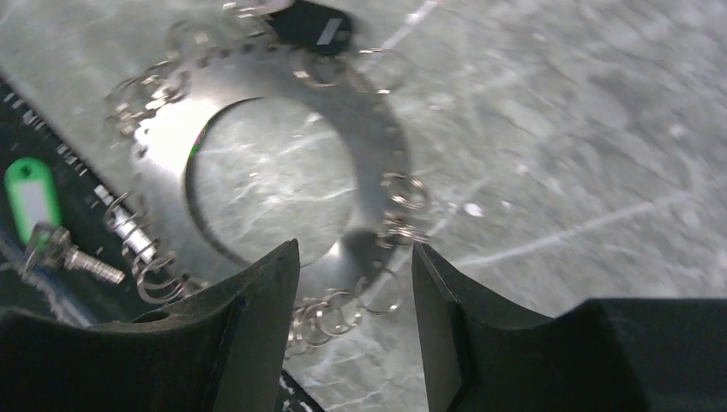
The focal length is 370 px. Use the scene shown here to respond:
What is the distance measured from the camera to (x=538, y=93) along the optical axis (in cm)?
16.7

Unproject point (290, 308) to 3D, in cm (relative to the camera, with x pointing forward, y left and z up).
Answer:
(12.9, 2.8, -3.6)

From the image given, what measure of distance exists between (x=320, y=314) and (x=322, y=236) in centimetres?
4.3

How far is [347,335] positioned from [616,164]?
15.5 cm

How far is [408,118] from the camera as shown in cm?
17.4

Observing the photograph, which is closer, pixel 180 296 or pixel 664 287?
pixel 664 287

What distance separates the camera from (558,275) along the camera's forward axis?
0.18m

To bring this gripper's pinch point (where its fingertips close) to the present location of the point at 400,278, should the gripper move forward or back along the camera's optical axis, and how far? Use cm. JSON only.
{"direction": "forward", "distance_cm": 3.9}

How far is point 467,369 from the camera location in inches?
2.52

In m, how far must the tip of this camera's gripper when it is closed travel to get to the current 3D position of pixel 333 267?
0.05

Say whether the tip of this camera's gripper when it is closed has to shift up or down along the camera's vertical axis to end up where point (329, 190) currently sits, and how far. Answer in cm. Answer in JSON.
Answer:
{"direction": "up", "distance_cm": 2.5}

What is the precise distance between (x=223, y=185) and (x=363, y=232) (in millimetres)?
75

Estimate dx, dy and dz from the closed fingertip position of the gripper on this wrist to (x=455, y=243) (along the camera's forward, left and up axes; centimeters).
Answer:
(3.3, -4.8, 0.0)

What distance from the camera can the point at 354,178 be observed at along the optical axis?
0.596ft

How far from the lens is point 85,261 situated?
0.658 feet

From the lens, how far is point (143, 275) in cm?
20.1

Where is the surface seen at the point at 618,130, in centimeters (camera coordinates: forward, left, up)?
(16.6, -11.2, 3.3)

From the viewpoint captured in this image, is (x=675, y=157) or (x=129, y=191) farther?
(x=129, y=191)

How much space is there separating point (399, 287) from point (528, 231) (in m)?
0.07

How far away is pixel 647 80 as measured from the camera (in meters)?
0.16

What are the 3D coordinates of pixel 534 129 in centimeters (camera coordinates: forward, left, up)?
(16.9, -7.5, 3.4)

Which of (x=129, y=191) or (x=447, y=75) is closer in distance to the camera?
(x=447, y=75)

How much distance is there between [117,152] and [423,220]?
161 millimetres

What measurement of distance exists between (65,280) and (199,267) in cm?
7.8

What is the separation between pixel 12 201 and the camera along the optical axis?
197 millimetres
